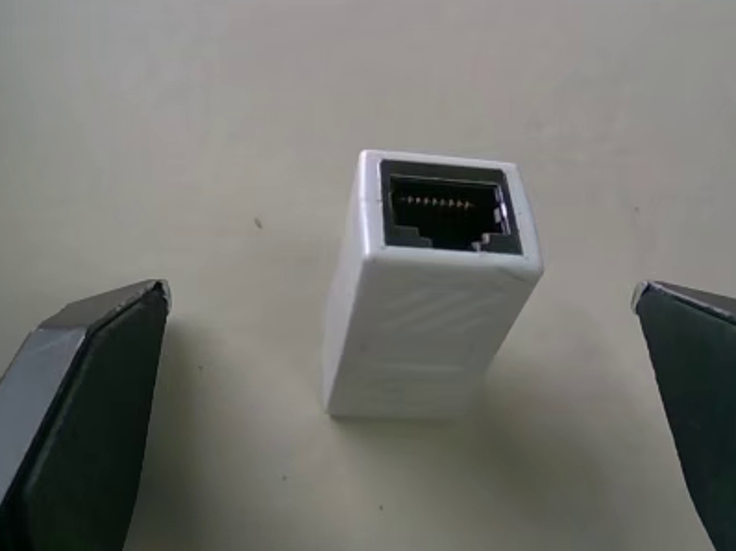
- Distance (the surface at (650, 198), the white coupler at pixel (429, 287)) (mm): 77
- additional distance the surface at (296, 330) beyond the white coupler at pixel (429, 287) (mm): 25
- the surface at (158, 385) camera range (mm): 101
- depth to the surface at (343, 391) (mm): 96
- the surface at (725, 330)–the surface at (158, 385) distance (mm): 73
- farther target (the surface at (725, 330), the surface at (650, 198)): surface at (650, 198)
- depth of the surface at (296, 267) (mm): 116
- camera-to-surface at (537, 402) distance (mm): 108
